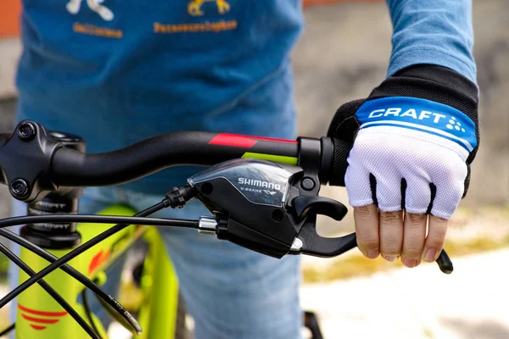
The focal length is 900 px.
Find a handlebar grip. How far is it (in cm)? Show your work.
Position in the image: (339, 162)
Edge pixels: (336, 185), (342, 140)
Size in pixels = √((342 - 336)² + (185 - 140)²) = 45 px
True size ≈ 3.5 cm
Distance = focal length · true size / size in pixels = 900 · 3.5 / 45 = 70.0 cm
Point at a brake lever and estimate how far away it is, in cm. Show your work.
Position in the image: (338, 243)
Edge pixels: (297, 216), (453, 269)
Size in pixels = √((453 - 297)² + (269 - 216)²) = 165 px
True size ≈ 12.4 cm
Distance = focal length · true size / size in pixels = 900 · 12.4 / 165 = 67.6 cm
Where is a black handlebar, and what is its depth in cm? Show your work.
Position in the image: (161, 157)
Edge pixels: (53, 170), (295, 141)
Size in pixels = √((295 - 53)² + (170 - 141)²) = 244 px
True size ≈ 19.3 cm
Distance = focal length · true size / size in pixels = 900 · 19.3 / 244 = 71.2 cm
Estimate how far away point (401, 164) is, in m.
0.651
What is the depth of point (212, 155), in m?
0.705
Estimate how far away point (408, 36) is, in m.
0.743
